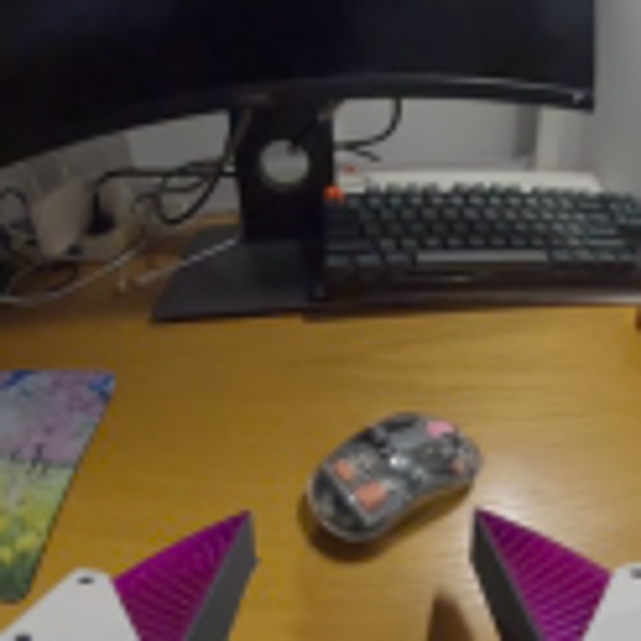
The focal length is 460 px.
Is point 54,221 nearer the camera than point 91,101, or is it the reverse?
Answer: Point 91,101
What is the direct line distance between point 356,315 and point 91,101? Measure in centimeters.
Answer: Roughly 30.3 centimetres
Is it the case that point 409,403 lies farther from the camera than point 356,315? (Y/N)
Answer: N
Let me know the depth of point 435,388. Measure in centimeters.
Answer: Roughly 31.2 centimetres
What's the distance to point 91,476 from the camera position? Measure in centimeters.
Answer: Roughly 27.2 centimetres
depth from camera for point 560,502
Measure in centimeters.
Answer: Roughly 22.3 centimetres
